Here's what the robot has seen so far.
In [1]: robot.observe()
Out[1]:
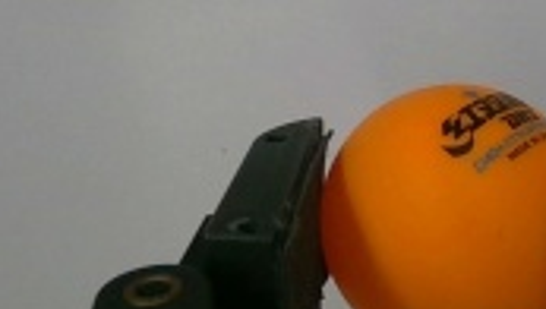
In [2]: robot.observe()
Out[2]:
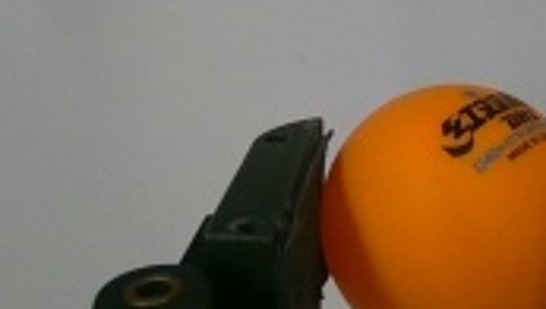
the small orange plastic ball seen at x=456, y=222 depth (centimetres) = 7.1
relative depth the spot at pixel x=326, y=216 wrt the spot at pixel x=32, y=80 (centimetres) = -19.1
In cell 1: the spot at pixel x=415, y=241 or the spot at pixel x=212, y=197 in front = spot at pixel x=415, y=241
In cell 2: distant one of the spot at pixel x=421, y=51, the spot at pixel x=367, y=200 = spot at pixel x=421, y=51
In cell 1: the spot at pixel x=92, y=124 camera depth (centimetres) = 22.9
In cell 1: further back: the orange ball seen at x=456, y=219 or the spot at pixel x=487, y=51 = spot at pixel x=487, y=51
